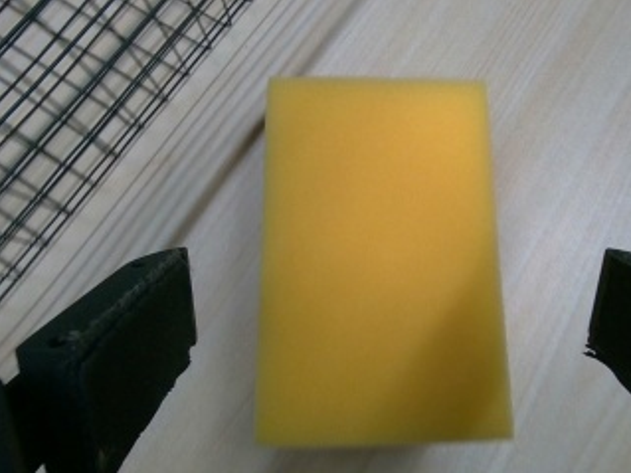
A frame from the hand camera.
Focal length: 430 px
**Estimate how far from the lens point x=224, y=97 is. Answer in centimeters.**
16.6 centimeters

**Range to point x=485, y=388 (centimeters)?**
11.4 centimeters

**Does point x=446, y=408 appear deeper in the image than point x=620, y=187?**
no

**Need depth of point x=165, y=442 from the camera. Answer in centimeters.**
14.4 centimeters

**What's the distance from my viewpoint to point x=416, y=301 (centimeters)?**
11.9 centimeters

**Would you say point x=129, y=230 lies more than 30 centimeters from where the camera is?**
no

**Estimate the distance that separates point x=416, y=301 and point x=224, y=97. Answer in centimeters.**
10.6 centimeters

